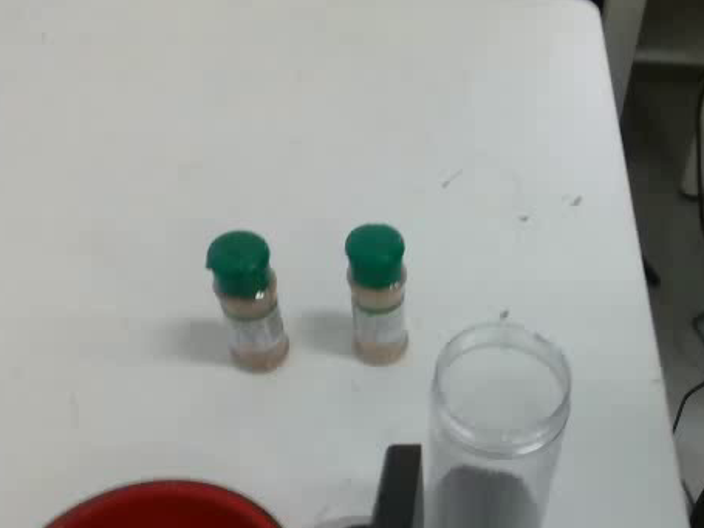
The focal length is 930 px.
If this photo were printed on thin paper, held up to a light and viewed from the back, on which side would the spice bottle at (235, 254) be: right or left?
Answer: Right
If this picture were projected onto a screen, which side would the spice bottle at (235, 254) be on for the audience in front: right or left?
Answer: Left
